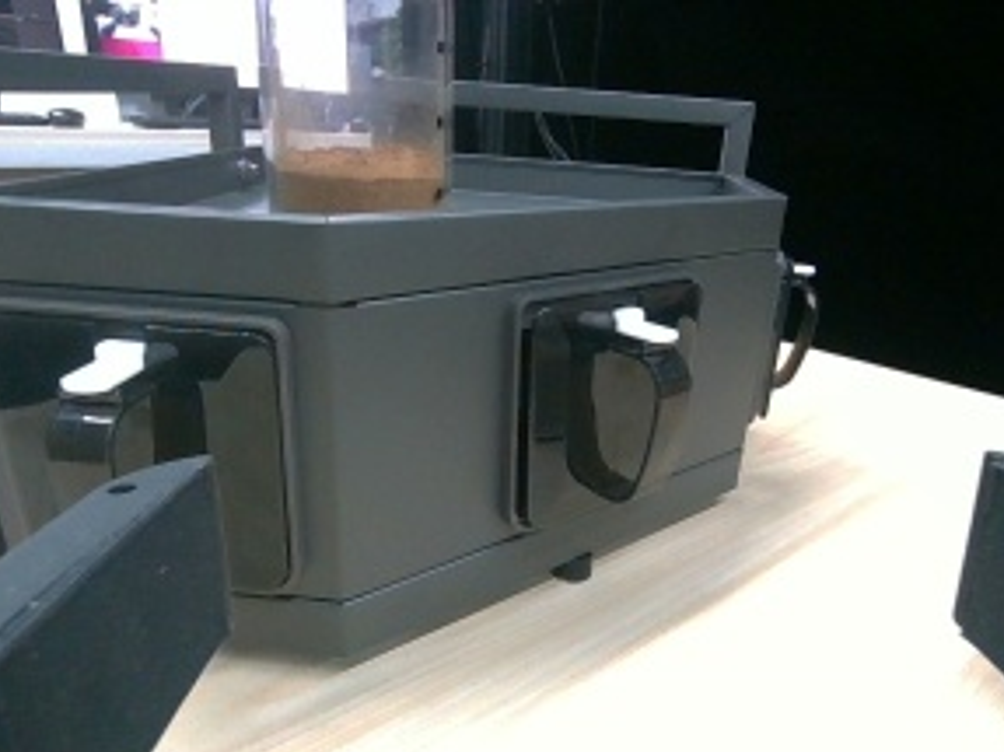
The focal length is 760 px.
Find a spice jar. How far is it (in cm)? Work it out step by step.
Position in the image: (355, 54)
Edge pixels: (264, 106), (449, 106)
Apparent size = 449 - 264 = 185 px
Physical size ≈ 5.3 cm
Distance = focal length · physical size / apparent size = 760 · 5.3 / 185 = 21.8 cm
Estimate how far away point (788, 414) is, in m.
0.481
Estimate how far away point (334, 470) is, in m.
0.202
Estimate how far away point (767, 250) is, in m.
0.301
